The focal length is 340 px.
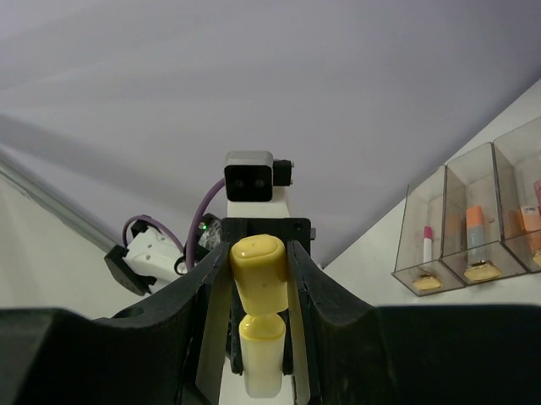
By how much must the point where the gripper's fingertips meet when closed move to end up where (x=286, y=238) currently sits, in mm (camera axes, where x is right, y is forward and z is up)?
(17, 121, -8)

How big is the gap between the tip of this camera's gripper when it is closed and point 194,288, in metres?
0.061

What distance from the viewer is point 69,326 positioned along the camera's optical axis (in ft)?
0.110

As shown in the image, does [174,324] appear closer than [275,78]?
Yes

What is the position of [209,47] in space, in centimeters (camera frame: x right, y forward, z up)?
(-12.2, 64.4, 30.5)

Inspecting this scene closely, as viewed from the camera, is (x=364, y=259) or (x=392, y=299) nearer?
(x=392, y=299)

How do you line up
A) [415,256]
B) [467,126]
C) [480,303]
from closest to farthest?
[480,303] < [415,256] < [467,126]

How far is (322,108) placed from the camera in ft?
2.248

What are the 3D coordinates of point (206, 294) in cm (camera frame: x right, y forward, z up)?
(-1.7, 8.8, -2.3)

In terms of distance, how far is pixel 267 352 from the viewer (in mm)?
170

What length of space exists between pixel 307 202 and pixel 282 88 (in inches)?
10.05

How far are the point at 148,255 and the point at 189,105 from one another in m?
0.345

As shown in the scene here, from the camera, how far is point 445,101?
67.3cm

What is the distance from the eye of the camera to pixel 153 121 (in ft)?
2.300

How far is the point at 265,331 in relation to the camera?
163mm

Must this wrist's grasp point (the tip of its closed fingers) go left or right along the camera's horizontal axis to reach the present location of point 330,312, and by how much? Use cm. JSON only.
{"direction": "right", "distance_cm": 1.7}

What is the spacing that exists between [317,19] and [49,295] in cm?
89.6

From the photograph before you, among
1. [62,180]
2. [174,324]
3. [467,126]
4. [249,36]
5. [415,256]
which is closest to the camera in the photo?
[174,324]

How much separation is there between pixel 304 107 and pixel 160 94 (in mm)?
297

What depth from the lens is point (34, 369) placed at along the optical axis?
30mm

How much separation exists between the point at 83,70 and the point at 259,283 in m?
0.715

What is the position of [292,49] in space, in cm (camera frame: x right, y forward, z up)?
(3.8, 64.3, 30.2)

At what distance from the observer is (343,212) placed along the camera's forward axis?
2.542ft

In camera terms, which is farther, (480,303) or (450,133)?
(450,133)

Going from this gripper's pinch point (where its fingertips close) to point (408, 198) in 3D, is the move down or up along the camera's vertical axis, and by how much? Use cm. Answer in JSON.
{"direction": "up", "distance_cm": 3.1}

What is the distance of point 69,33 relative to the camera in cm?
63.7

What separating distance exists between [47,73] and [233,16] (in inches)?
15.51
